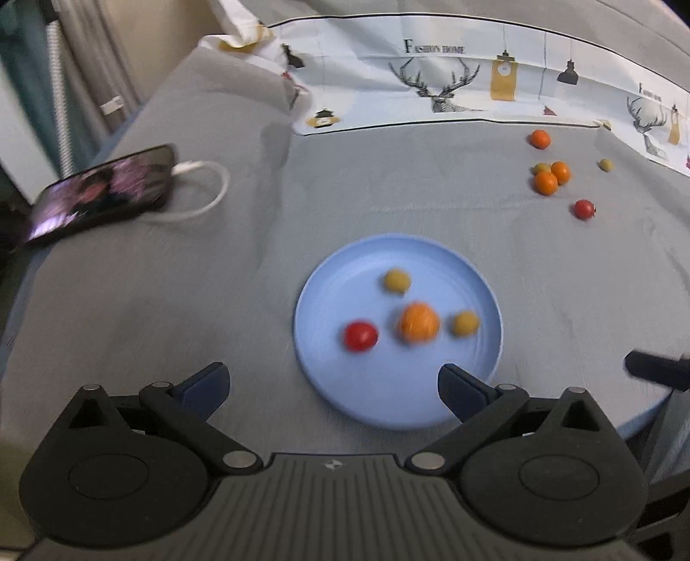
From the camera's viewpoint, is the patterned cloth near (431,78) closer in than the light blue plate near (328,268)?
No
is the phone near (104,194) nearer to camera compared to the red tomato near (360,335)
Yes
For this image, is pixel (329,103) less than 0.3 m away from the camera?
No
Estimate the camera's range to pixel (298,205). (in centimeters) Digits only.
40.7
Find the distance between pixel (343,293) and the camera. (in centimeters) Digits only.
32.7
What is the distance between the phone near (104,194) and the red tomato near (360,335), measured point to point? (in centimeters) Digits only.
25.5
